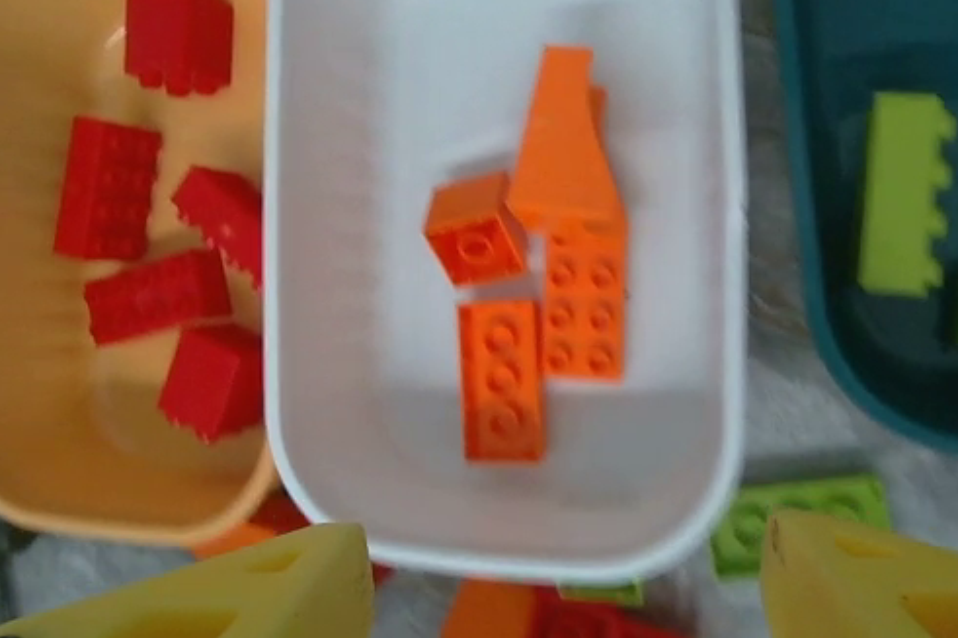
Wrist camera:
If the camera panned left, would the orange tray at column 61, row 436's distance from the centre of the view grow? No
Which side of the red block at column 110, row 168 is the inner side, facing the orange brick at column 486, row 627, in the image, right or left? Right
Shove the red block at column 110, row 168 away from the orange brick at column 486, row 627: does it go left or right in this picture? Left
